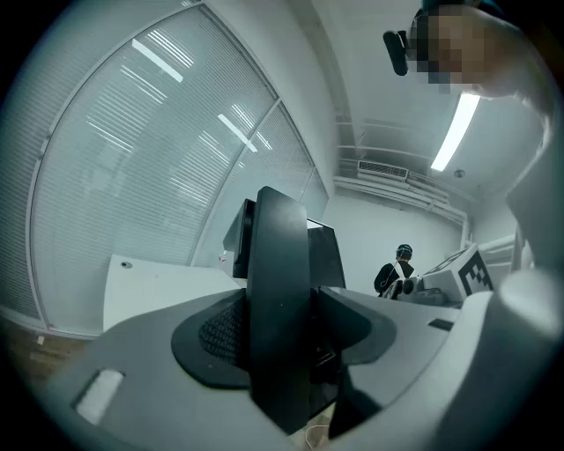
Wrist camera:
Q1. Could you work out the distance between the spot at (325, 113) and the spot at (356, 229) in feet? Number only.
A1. 7.2

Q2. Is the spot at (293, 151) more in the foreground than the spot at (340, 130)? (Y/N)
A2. Y

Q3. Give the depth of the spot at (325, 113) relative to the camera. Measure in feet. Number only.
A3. 5.5

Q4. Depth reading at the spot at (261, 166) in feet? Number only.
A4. 3.8

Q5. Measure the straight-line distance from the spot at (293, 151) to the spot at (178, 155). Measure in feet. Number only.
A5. 3.9

